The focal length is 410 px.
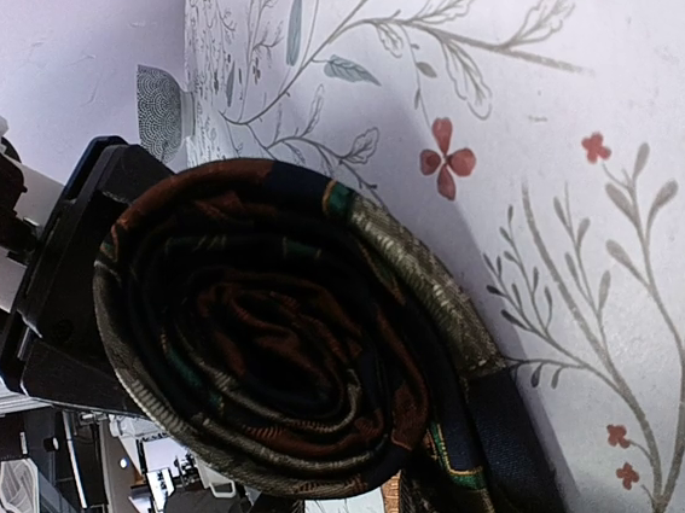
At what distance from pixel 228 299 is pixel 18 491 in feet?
14.814

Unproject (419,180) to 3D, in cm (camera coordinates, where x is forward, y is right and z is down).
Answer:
(7.9, 1.5, -1.5)

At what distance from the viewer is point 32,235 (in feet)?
0.431

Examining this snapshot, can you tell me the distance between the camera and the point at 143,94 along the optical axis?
335mm

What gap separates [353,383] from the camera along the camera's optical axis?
0.074m

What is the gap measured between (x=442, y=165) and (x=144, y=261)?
0.057 meters

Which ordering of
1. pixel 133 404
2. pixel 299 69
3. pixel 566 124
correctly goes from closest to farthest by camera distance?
pixel 566 124 → pixel 133 404 → pixel 299 69

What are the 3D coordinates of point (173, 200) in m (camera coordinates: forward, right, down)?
(0.070, -0.031, -0.010)

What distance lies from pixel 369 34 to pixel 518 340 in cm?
7.2

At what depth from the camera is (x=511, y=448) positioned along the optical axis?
6.0 centimetres

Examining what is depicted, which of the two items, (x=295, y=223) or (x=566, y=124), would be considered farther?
(x=295, y=223)

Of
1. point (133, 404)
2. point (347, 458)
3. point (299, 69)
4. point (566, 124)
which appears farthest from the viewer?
point (299, 69)

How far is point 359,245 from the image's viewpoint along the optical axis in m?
0.075

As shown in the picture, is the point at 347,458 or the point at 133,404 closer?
the point at 347,458

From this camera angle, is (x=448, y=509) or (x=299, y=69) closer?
(x=448, y=509)

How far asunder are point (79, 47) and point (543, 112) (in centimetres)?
57.6

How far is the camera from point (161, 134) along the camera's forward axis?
358 mm

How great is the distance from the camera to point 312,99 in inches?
4.67

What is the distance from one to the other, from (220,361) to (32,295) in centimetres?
9.2

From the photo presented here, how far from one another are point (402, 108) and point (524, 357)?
53mm

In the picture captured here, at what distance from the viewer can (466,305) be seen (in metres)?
0.067

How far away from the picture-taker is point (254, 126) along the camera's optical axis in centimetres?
18.3

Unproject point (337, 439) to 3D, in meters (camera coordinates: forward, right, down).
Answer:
(0.068, -0.001, 0.033)
